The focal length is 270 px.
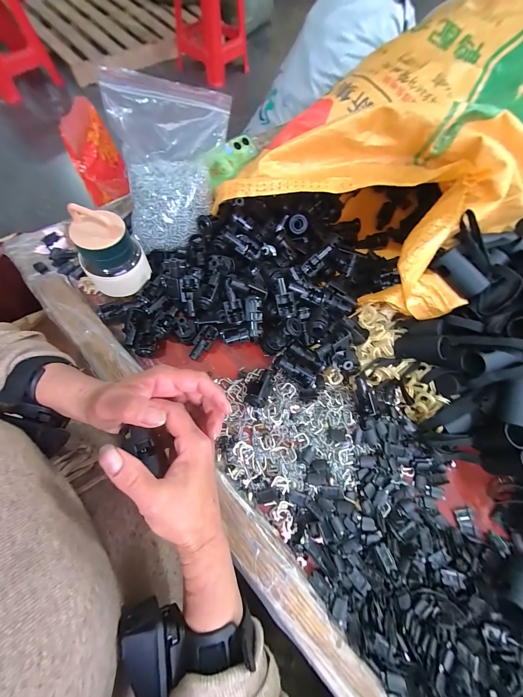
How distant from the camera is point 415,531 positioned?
0.988 feet

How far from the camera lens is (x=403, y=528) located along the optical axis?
0.307 m

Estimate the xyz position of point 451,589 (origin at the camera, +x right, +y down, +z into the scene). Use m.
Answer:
(0.197, 0.250, 0.279)

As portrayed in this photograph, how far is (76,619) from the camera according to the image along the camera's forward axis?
0.524 ft

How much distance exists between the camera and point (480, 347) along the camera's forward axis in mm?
335

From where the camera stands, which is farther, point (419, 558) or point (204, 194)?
point (204, 194)

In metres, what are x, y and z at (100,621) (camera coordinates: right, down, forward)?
(-0.103, 0.174, 0.172)

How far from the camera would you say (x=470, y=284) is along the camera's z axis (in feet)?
1.078

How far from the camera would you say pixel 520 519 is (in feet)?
1.067

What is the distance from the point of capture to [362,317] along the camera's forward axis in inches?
15.63

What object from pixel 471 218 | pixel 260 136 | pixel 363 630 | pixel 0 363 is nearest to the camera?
pixel 0 363

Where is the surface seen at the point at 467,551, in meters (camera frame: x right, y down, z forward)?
(0.232, 0.229, 0.304)

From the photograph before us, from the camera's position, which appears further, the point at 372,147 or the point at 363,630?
the point at 372,147

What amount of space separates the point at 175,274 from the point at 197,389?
0.194m

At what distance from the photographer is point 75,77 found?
6.062 feet

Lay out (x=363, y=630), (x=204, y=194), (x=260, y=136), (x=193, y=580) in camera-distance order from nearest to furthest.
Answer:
(x=193, y=580), (x=363, y=630), (x=204, y=194), (x=260, y=136)

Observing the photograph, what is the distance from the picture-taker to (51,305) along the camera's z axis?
37.5 cm

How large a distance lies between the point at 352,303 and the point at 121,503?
0.377 meters

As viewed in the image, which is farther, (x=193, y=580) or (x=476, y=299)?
(x=476, y=299)

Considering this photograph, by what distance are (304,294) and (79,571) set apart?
344mm

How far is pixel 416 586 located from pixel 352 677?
101 millimetres

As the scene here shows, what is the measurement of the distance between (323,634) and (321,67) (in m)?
1.168

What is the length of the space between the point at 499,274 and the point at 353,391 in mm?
229
